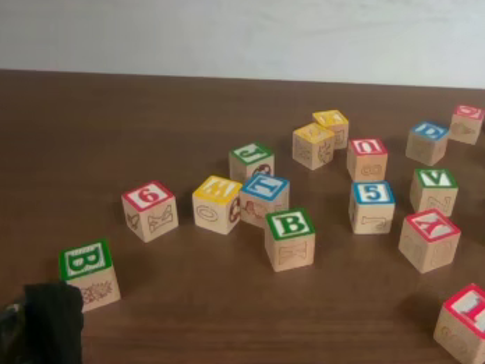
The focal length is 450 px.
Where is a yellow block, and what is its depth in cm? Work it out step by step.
Pixel: (218, 190)
Edges: (202, 185), (235, 195)
Size in the image = √((235 - 202)² + (195 - 185)²) = 34 px
Physical size ≈ 2.8 cm
Distance = focal length · physical size / size in the image = 450 · 2.8 / 34 = 37.1 cm
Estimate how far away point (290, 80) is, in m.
0.627
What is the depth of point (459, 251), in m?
0.350
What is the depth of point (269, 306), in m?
0.301
